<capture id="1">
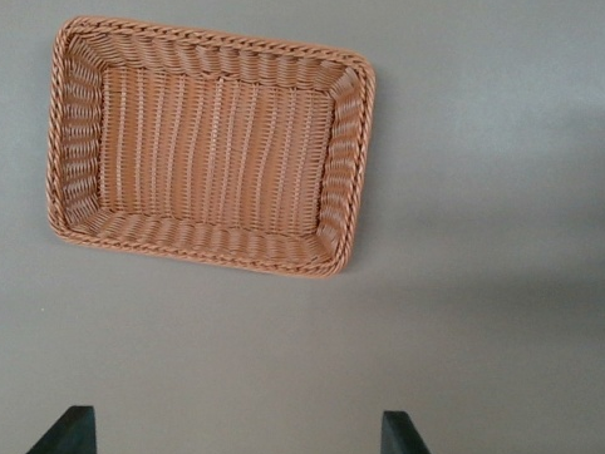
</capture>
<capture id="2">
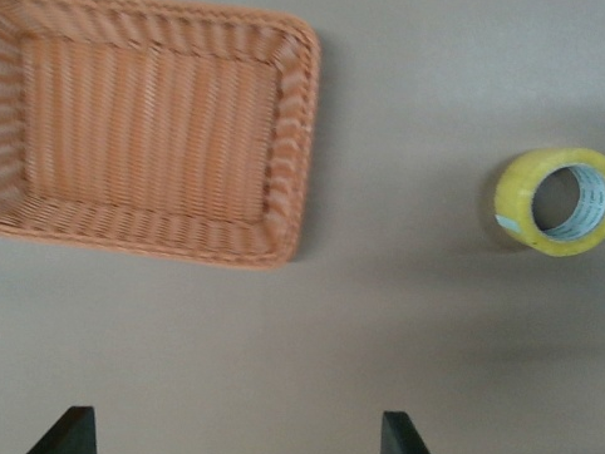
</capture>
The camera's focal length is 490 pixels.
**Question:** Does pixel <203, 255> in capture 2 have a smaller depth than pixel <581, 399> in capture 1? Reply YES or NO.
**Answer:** YES

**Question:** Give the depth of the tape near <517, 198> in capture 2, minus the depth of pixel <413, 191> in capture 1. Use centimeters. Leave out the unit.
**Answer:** -8.7

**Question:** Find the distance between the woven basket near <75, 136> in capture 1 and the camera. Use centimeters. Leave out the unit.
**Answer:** 54.2

